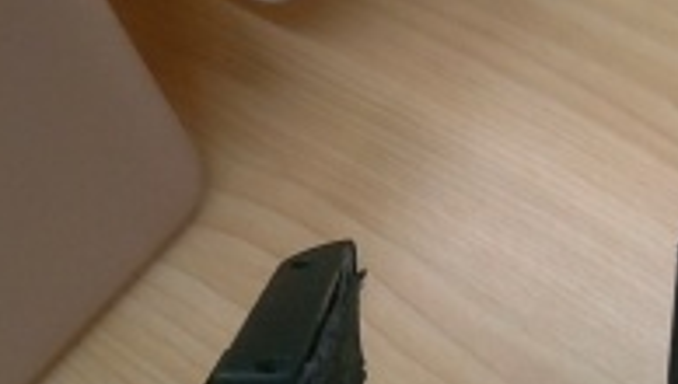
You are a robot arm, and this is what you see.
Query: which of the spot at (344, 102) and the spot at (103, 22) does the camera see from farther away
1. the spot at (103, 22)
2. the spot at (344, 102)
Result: 2.
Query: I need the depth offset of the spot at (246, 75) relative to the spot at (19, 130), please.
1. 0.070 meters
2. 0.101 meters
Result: 2.
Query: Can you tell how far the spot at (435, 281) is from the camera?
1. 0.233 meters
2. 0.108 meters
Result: 1.
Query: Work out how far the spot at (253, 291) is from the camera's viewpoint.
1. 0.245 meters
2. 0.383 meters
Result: 1.
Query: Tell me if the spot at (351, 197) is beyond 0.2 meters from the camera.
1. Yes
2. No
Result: 1.
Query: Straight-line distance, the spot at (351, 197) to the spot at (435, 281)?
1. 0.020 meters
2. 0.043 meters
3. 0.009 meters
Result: 2.
